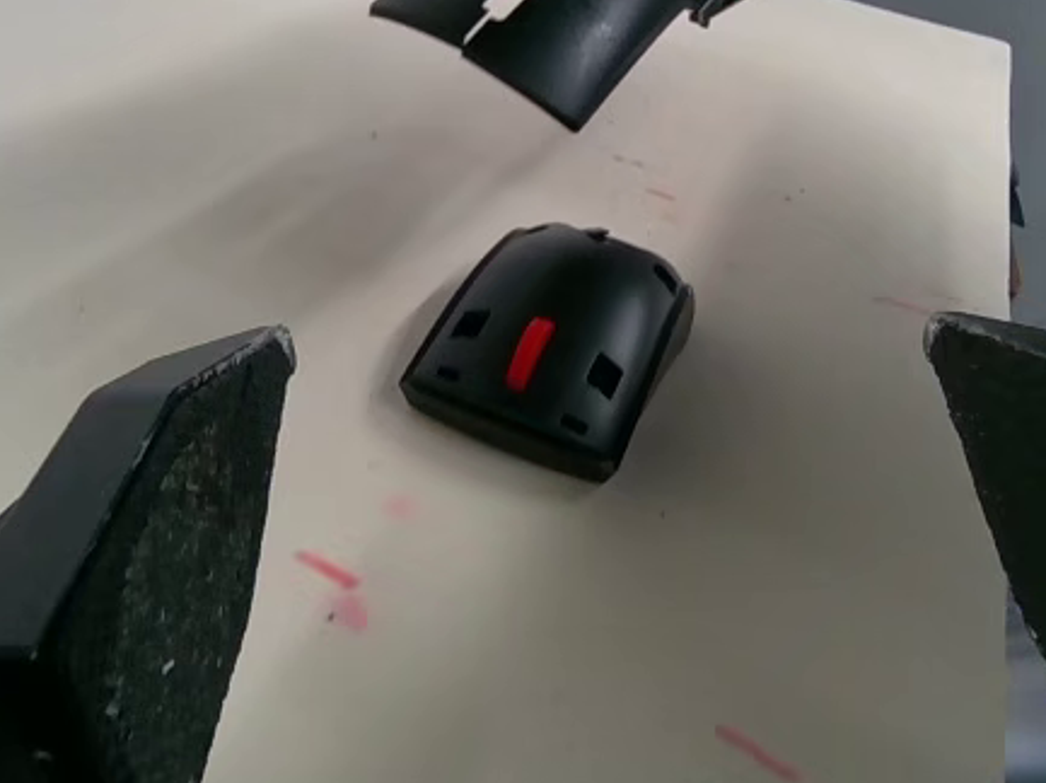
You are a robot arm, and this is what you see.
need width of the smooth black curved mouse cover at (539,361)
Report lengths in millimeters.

56 millimetres

